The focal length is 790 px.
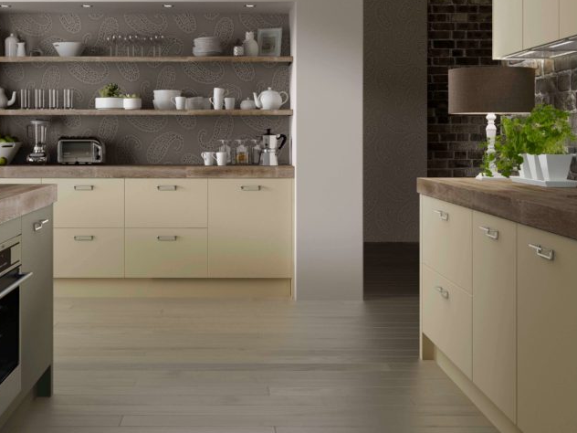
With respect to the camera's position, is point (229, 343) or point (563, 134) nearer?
point (563, 134)

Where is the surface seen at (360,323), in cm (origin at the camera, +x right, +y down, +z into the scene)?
(42, 64, 484)

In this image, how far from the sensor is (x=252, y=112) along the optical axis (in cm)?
580

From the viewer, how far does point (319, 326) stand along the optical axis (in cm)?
475

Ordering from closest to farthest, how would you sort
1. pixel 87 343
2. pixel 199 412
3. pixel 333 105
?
1. pixel 199 412
2. pixel 87 343
3. pixel 333 105

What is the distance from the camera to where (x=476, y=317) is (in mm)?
3216

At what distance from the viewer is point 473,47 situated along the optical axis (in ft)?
28.0

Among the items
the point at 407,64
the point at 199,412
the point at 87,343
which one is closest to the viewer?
the point at 199,412

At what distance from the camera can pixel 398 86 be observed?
26.6ft

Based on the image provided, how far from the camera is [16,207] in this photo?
272 cm

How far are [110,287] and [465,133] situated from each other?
177 inches

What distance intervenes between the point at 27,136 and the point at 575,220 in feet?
15.7

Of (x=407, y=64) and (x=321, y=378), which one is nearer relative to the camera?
(x=321, y=378)

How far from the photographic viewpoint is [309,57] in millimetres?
5450

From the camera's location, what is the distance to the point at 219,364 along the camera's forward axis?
3.88 m

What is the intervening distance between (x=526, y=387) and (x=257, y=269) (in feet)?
10.0

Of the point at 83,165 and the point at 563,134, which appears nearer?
the point at 563,134

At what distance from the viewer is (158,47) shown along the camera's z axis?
6034mm

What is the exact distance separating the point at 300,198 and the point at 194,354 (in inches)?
69.4

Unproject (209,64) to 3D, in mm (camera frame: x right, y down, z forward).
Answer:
(-620, -1196, 6164)

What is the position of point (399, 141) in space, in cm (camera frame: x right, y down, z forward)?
(112, -77, 817)

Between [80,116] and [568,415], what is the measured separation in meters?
4.69

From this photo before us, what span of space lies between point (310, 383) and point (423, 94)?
510 cm
